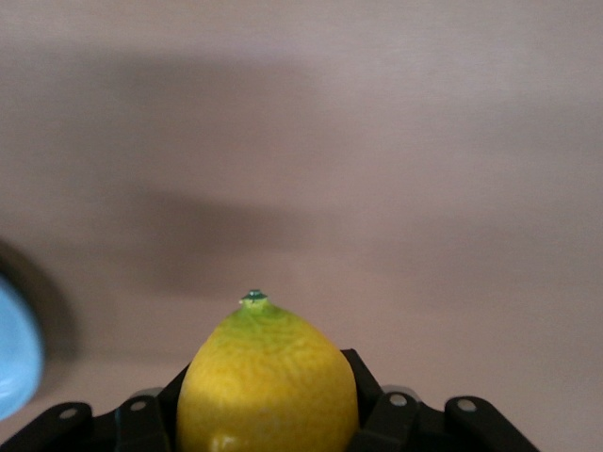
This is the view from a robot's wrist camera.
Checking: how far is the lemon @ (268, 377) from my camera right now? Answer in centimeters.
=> 10 centimeters
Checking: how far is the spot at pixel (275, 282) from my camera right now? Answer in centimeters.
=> 30 centimeters
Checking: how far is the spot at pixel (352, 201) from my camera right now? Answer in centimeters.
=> 27 centimeters
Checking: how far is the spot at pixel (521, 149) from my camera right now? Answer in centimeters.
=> 26 centimeters
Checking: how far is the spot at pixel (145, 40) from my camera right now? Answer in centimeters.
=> 23 centimeters
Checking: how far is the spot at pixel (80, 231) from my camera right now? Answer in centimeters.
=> 28 centimeters
